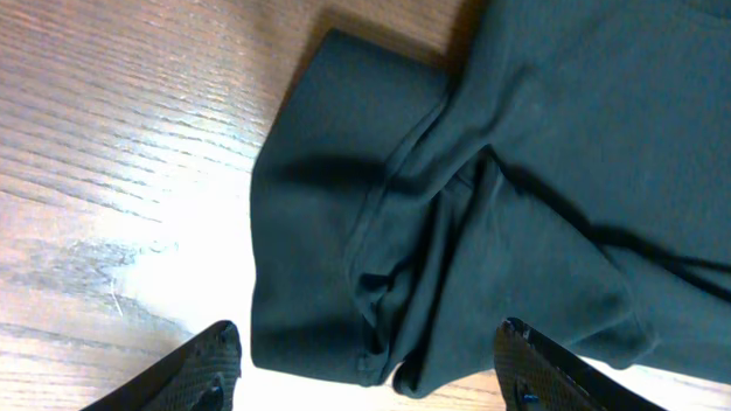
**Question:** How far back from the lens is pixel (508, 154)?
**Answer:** That's 22.2 cm.

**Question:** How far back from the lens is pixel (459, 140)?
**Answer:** That's 20.6 cm.

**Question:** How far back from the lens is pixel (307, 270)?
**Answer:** That's 21.1 cm.

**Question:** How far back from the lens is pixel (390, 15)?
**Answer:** That's 18.3 cm.

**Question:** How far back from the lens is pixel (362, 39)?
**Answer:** That's 18.3 cm.

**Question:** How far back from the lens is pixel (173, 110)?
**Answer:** That's 17.6 cm.

